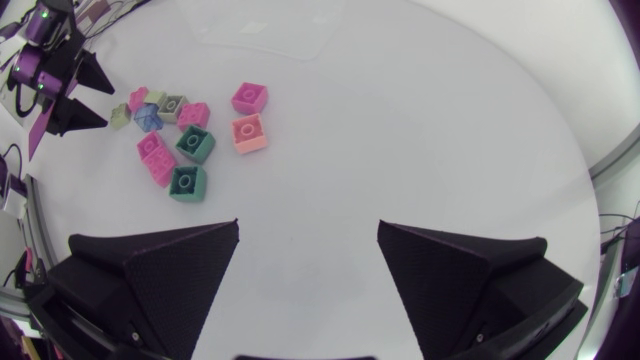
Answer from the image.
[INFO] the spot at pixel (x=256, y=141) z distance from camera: 22.0 cm
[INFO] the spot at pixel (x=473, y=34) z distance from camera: 38.1 cm
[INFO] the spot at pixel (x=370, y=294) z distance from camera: 17.1 cm
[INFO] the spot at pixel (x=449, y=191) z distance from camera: 21.1 cm
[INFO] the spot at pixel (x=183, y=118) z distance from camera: 23.1 cm
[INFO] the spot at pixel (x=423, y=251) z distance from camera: 6.6 cm
